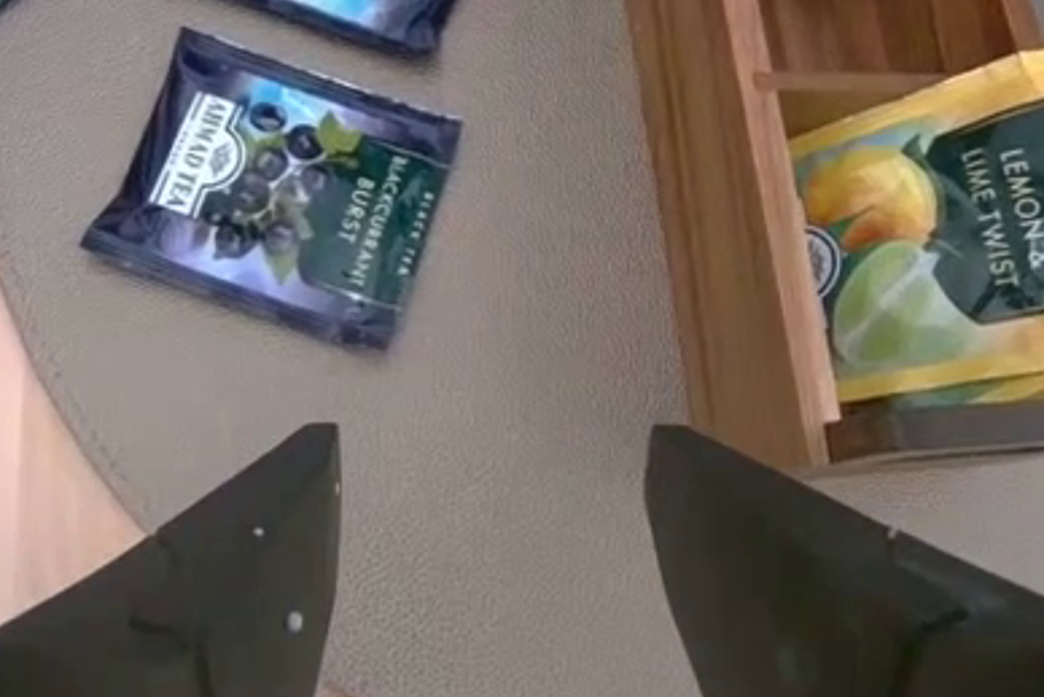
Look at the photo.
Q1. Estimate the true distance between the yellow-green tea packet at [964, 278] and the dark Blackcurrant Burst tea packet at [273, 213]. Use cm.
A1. 15.3 centimeters

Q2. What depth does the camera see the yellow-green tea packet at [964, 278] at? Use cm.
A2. 18.0 centimeters

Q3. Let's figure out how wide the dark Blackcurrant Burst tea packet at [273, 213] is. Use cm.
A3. 7.3 centimeters

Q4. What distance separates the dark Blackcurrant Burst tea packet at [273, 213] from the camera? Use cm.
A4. 21.2 centimeters

